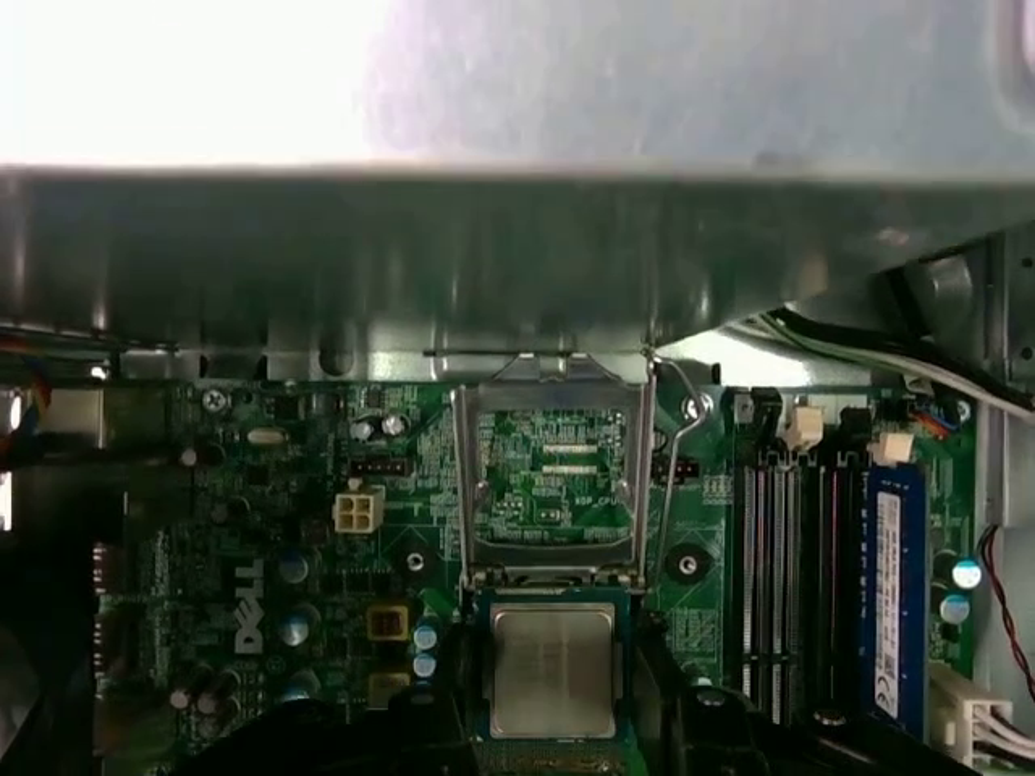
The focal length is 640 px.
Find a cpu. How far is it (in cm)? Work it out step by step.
Pixel: (552, 673)
Edge pixels: (553, 605), (553, 738)
Apparent size = 738 - 605 = 133 px
Real size ≈ 3.2 cm
Distance from the camera = focal length * real size / apparent size = 640 * 3.2 / 133 = 15.4 cm
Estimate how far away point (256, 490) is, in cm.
17.7
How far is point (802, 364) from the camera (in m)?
0.183
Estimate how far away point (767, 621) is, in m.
0.173
